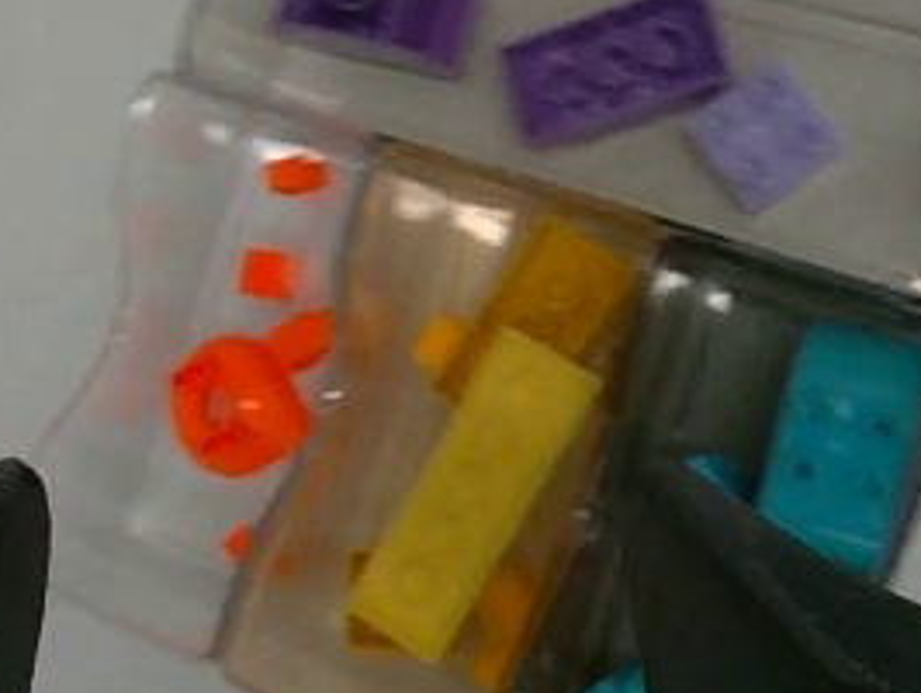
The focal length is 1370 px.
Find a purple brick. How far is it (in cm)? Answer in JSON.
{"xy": [638, 60], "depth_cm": 39.9}
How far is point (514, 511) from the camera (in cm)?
38.9
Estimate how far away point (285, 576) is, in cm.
40.2
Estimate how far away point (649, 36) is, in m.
0.393
